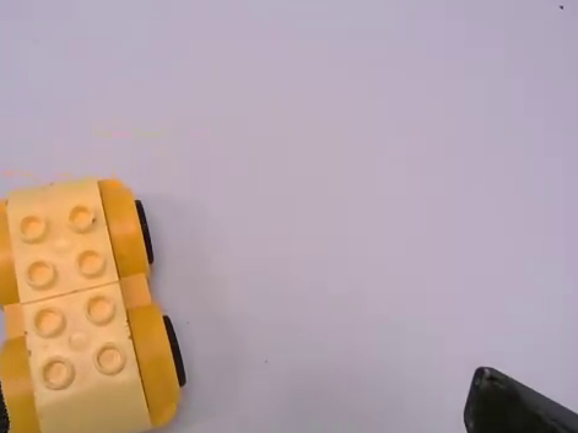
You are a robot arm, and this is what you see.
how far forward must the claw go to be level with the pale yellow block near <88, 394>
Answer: 38 mm
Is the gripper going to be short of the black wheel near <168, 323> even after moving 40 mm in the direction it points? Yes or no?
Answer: yes
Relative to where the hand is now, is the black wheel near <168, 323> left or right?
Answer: left
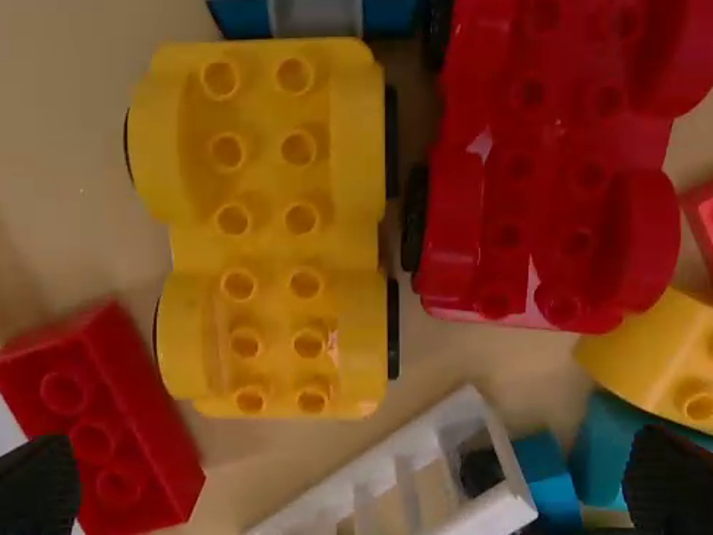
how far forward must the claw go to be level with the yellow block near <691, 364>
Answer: 49 mm
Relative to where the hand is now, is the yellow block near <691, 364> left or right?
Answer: right
